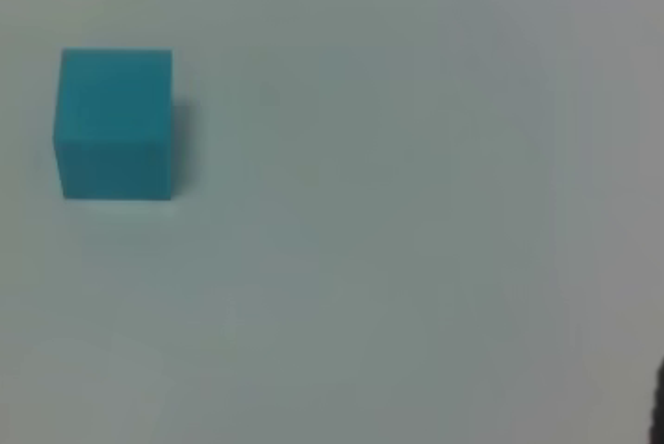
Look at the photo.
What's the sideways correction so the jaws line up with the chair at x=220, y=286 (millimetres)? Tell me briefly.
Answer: I can't find the chair in this picture.
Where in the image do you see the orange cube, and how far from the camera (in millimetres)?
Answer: I can't spot any orange cube.
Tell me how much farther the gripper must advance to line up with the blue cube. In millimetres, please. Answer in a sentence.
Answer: For the fingertips to be even with the blue cube, the arm must advance 234 millimeters.
